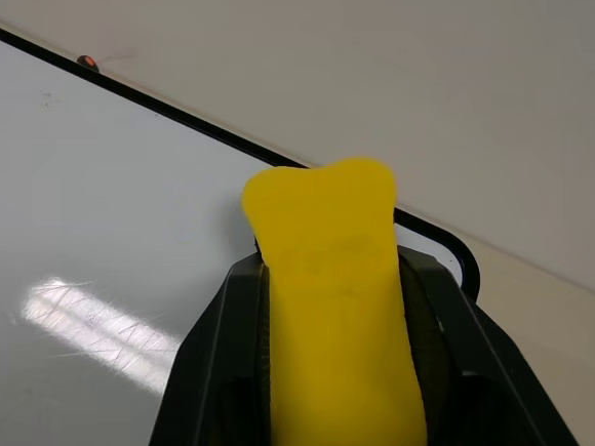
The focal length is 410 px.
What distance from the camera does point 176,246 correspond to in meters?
0.107

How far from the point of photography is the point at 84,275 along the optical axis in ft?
0.331

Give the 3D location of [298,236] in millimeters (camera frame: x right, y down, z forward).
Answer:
(0, 3, 93)

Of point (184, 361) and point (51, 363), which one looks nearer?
point (184, 361)

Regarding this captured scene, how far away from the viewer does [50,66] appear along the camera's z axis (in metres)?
0.125

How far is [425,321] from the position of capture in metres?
0.074

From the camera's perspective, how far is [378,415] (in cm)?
7.3

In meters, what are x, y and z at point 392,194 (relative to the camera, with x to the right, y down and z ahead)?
(0.023, -0.007, 0.100)

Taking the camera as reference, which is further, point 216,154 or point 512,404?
point 216,154

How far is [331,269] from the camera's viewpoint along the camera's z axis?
8.9cm

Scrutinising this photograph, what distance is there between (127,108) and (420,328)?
0.104 meters

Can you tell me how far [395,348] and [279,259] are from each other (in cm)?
3.1

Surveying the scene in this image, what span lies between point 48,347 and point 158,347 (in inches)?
1.00

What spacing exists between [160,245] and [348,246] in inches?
1.97

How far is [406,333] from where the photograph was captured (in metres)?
0.082

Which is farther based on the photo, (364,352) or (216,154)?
(216,154)

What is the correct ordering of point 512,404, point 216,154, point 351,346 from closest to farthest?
point 512,404, point 351,346, point 216,154

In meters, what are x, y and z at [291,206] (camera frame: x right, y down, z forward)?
(-0.001, -0.004, 0.096)

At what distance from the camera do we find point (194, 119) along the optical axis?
12.3cm

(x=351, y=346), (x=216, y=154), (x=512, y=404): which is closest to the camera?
(x=512, y=404)

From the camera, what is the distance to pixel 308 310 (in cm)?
8.5

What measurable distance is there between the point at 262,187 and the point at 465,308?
5.3 cm
